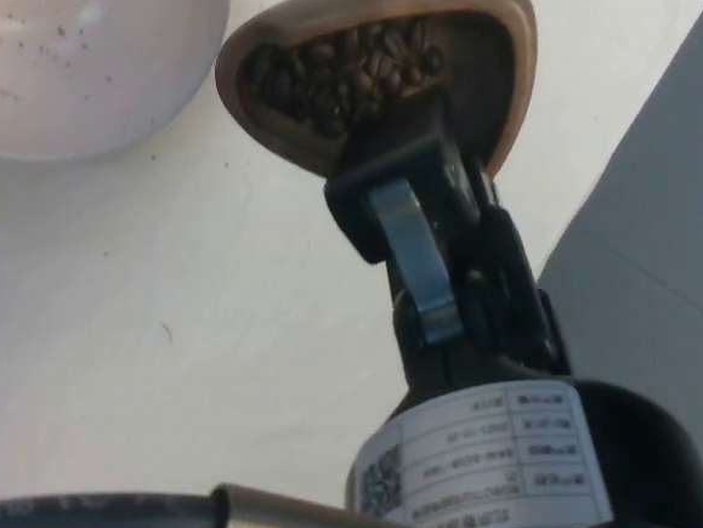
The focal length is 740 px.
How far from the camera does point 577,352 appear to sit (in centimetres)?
118.6

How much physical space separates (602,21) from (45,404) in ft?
1.269

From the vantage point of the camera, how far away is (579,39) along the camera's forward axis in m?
0.450

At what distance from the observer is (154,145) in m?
0.346

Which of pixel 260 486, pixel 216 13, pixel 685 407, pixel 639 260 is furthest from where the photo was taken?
pixel 639 260

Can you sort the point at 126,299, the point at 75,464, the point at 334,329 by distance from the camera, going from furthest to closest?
the point at 334,329 → the point at 75,464 → the point at 126,299

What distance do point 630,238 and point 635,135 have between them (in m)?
0.162

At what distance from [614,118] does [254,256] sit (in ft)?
0.884

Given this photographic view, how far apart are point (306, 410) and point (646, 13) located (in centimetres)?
33.7

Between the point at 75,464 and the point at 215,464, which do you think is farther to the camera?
the point at 215,464

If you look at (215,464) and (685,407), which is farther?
(685,407)

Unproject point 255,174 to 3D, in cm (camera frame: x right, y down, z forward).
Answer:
(-4.9, -4.6, 38.2)

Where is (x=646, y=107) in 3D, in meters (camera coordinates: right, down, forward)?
(0.457, -0.242, 1.154)

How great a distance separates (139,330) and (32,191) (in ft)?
0.325

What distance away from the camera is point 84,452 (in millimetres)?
422

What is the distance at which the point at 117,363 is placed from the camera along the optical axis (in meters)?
0.400

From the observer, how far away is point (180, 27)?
29.4 cm

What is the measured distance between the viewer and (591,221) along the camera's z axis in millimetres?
1202

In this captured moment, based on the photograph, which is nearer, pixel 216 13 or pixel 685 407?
pixel 216 13

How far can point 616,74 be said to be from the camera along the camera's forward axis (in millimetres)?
483

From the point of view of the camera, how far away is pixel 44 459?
1.343 feet

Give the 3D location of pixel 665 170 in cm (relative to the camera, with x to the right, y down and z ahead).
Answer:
(47.0, -13.9, 111.1)

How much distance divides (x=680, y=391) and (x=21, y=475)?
2.984ft
